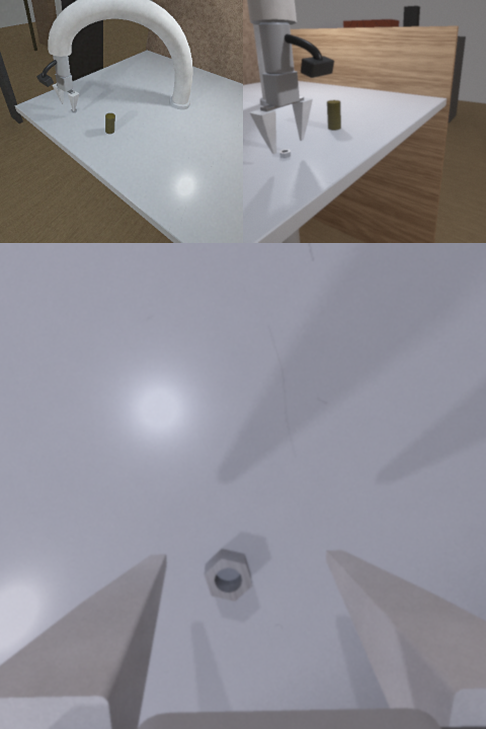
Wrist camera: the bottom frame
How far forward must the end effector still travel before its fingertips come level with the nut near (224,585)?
Projected onto the approach axis, the distance from the fingertips to the nut near (224,585) comes to 2.3 centimetres.
